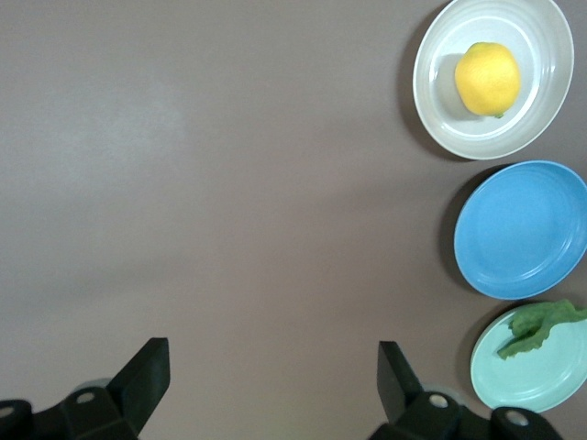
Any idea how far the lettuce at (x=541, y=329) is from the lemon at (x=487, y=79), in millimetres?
My estimate is 376 millimetres.
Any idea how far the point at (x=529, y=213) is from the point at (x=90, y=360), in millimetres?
My estimate is 660 millimetres.
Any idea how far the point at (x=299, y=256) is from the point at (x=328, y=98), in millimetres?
My estimate is 209 millimetres.
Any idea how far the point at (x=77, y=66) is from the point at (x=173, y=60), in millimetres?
My estimate is 110 millimetres.
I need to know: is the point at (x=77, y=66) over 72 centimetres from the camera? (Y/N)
N
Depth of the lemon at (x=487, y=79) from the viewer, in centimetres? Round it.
The camera is 39 centimetres from the lemon at (x=487, y=79).
